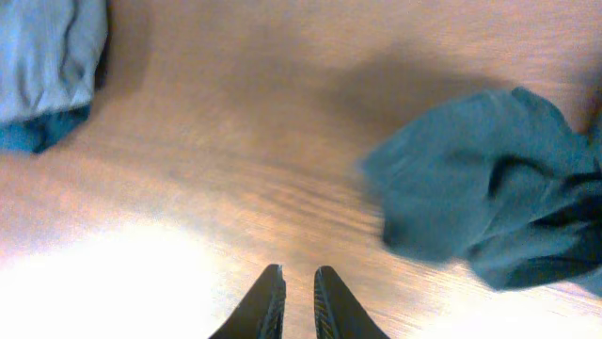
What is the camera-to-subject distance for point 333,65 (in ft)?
1.151

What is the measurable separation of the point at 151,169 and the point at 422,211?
32.8 cm

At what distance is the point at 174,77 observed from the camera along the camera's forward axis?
40.8cm

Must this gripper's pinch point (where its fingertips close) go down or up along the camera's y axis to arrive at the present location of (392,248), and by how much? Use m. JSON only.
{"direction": "down", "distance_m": 0.044}

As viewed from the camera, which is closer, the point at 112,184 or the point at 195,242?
the point at 195,242

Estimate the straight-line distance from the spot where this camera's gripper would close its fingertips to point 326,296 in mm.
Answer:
25

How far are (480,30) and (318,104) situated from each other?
0.184m

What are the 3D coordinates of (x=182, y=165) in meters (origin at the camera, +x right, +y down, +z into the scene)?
(-0.144, -0.004, 0.382)

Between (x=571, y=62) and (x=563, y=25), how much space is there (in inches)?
1.52

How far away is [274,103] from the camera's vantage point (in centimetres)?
36.3

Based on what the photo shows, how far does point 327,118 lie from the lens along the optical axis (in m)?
0.343

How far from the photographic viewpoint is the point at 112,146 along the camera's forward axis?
1.366 ft

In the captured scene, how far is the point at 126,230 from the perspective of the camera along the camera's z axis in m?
0.388

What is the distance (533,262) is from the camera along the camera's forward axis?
0.880 feet

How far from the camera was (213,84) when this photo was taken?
39.0 centimetres

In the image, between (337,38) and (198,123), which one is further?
(198,123)

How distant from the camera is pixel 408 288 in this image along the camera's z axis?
29.2 centimetres

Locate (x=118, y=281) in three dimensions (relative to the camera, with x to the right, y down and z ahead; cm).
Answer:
(-22.6, 14.0, 37.9)

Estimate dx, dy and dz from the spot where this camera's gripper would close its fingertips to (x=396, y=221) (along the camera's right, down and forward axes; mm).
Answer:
(98, 18, 210)

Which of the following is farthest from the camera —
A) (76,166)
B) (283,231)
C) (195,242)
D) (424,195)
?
(76,166)

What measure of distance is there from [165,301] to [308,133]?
0.259 m

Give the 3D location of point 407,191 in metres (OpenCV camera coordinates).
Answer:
(0.109, 0.023, 0.304)

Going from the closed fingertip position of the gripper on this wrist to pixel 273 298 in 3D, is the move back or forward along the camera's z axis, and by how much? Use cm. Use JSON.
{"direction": "back", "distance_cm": 2.4}

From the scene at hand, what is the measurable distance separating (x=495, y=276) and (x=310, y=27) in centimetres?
32.7

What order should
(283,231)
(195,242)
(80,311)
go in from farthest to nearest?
(80,311), (195,242), (283,231)

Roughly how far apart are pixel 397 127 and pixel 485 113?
0.264 feet

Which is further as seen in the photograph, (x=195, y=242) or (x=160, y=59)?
(x=160, y=59)
